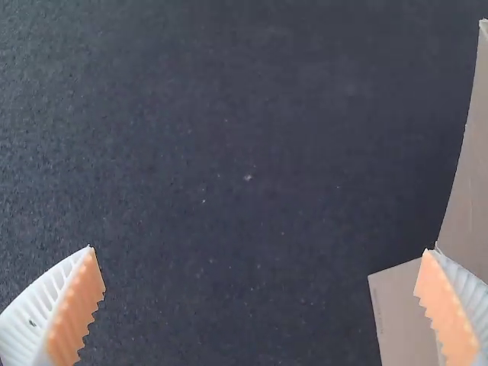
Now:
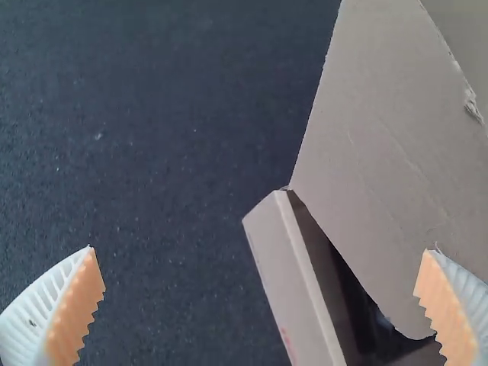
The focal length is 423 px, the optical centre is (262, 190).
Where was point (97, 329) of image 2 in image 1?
[221, 355]
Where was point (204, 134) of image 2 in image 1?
[345, 192]
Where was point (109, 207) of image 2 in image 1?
[252, 245]
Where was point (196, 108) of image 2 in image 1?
[339, 167]
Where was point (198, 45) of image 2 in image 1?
[343, 108]
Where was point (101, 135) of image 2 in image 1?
[250, 176]
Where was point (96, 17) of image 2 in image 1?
[247, 60]
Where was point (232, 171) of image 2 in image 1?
[365, 229]
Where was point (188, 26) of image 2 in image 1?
[334, 88]
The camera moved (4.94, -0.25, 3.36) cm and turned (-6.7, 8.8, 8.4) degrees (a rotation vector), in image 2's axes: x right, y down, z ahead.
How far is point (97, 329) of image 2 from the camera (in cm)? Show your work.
Match in image 1: (221, 355)
Lens distortion: too large to triangulate
Depth ≈ 23.2 cm
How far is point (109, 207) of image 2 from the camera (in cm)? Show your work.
Match in image 1: (252, 245)
Lens distortion: too large to triangulate
Depth ≈ 25.2 cm
